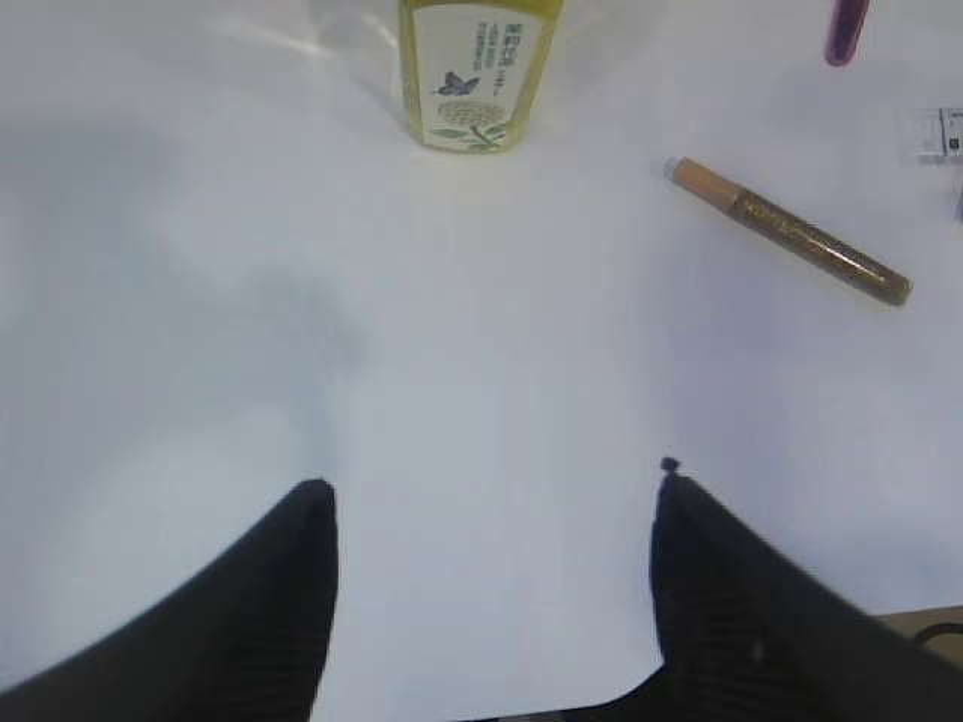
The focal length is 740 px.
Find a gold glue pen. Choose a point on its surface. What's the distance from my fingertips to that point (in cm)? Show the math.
Where the fingertips would meet: pixel (496, 531), depth ≈ 12.0 cm
Gold glue pen: pixel (789, 230), depth ≈ 36.4 cm
Forward = object depth − fingertip depth = 36.4 − 12.0 = 24.4 cm
Right of the fingertips ≈ 14.8 cm
Down from the fingertips ≈ -8.4 cm
Straight-line distance = √(forward² + right² + down²) = √(24.4² + 14.8² + (-8.4)²) = 29.7 cm
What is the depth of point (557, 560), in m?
0.345
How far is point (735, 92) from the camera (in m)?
0.384
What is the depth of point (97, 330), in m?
0.343
